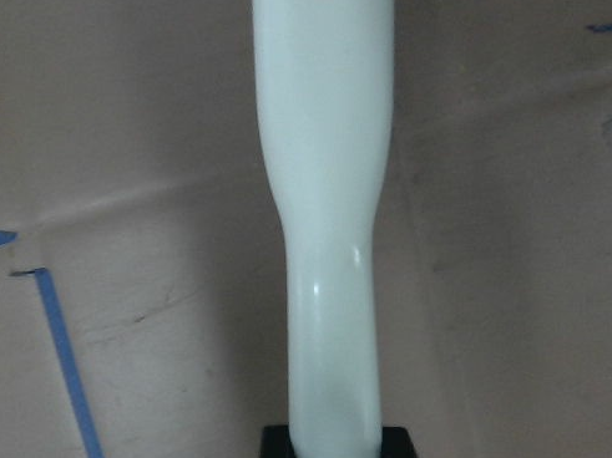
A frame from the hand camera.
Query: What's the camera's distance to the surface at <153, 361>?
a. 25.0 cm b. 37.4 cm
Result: b.
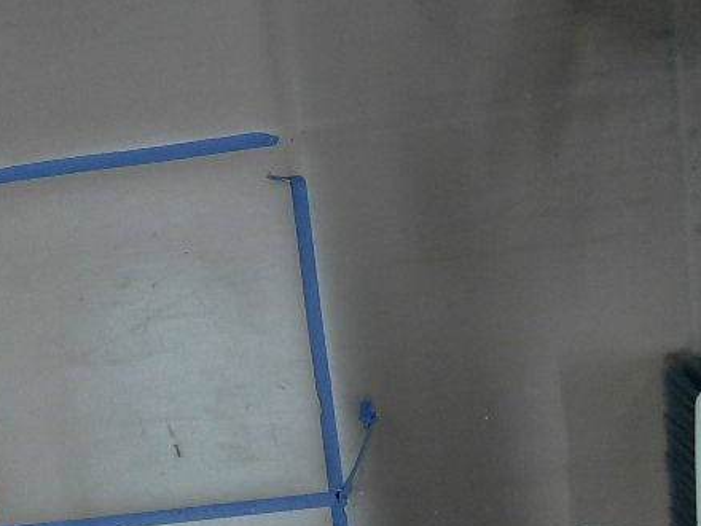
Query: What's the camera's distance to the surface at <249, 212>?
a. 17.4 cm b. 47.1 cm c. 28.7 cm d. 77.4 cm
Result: b.
